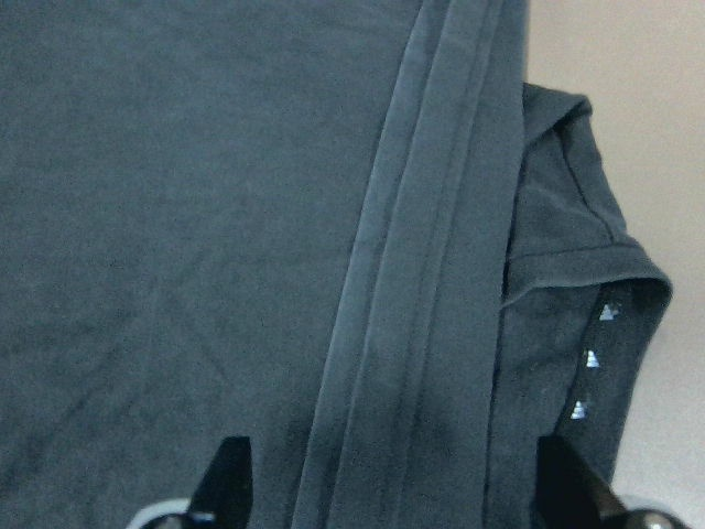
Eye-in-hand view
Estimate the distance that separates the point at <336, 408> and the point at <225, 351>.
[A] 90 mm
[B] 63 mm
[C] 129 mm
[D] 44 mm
D
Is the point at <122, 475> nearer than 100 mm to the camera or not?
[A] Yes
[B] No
B
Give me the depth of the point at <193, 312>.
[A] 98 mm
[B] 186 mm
B
